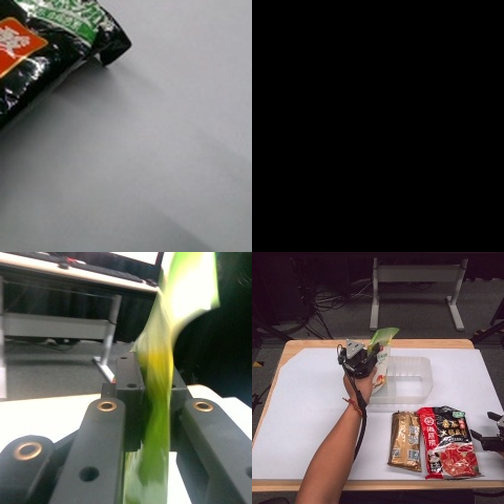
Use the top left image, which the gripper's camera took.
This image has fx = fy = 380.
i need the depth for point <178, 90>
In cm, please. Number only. 16.1
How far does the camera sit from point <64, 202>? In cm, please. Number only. 12.2
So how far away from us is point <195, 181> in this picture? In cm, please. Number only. 13.6
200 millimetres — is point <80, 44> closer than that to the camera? yes
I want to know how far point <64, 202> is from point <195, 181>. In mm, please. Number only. 47
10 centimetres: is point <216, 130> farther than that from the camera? yes
